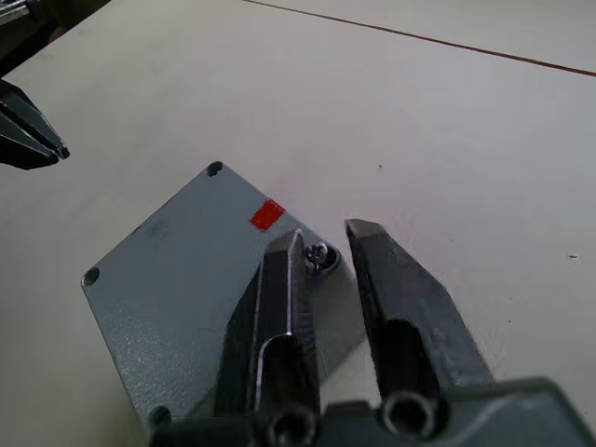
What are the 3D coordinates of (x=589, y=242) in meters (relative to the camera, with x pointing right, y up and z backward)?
(0.110, -0.008, -0.136)

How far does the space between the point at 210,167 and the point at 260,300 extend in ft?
0.250

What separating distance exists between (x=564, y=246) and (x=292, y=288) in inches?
4.63

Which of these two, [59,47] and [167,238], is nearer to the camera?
[167,238]

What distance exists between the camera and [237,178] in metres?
0.135

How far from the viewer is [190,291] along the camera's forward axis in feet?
0.361

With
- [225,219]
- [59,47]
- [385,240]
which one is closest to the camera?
[385,240]

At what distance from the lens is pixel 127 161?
24.5cm

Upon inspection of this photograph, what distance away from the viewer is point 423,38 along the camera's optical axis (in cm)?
23.4

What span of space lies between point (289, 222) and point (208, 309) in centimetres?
3.6

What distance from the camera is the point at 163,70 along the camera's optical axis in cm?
31.0

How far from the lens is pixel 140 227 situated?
131 millimetres

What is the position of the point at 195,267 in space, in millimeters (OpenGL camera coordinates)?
(-32, -15, -115)

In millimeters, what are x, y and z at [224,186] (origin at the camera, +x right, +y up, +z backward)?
(-26, 12, -134)

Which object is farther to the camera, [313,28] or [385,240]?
[313,28]

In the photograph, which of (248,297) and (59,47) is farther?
(59,47)

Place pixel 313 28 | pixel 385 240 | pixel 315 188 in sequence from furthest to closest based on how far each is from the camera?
pixel 313 28
pixel 315 188
pixel 385 240

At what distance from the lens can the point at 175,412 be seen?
0.093 m

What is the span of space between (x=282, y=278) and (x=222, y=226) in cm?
4.4

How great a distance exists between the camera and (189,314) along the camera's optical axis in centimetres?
10.5

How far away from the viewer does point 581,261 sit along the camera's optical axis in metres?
0.132

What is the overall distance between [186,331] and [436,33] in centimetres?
23.0

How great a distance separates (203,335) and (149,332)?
0.017 metres
